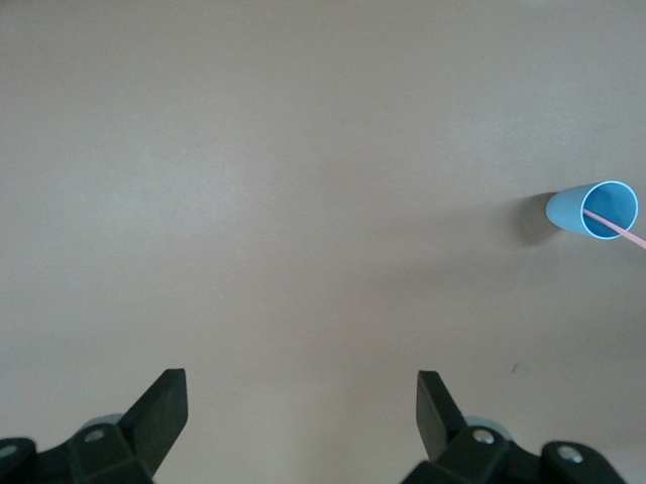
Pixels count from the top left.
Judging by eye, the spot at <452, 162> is 61.0 centimetres from the camera.
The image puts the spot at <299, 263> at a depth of 62.4 centimetres.
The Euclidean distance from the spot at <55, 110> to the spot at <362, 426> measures 70.2 centimetres.
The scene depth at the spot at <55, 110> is 59.3 centimetres.
